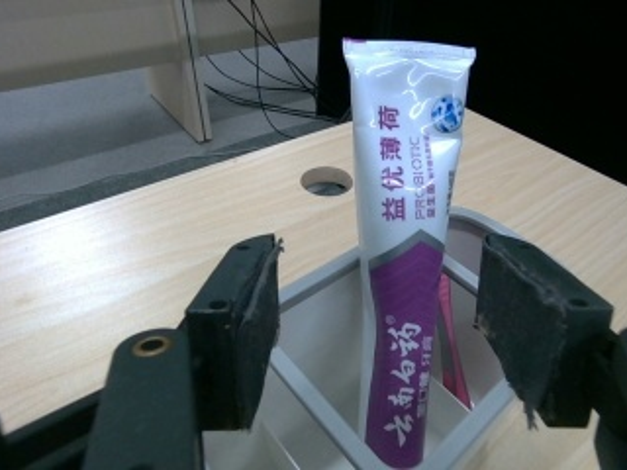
Prompt: Please compare the spot at (224, 91) and the spot at (402, 169) and say which is nearer to the camera. Reply in plain English.
Response: Between the spot at (224, 91) and the spot at (402, 169), the one closer to the camera is the spot at (402, 169).

Prompt: Need the closer of the spot at (100, 353) and the spot at (4, 190) to the camera. Reply in plain English.
Response: Of the spot at (100, 353) and the spot at (4, 190), the shallower in depth is the spot at (100, 353).

Prompt: How far does the spot at (140, 75) lie from the point of view of this shot, in m? Reply in plain English.
Response: The range from the camera to the spot at (140, 75) is 2.18 meters.

Prompt: Guess how far the spot at (328, 425) is from the lens. In m, please. Reply in plain English.
Response: Seen from the camera, the spot at (328, 425) lies at a depth of 0.12 meters.

Prompt: Camera distance of the spot at (175, 147), in m? Reply in plain English.
Response: Measured from the camera, the spot at (175, 147) is 1.68 meters away.

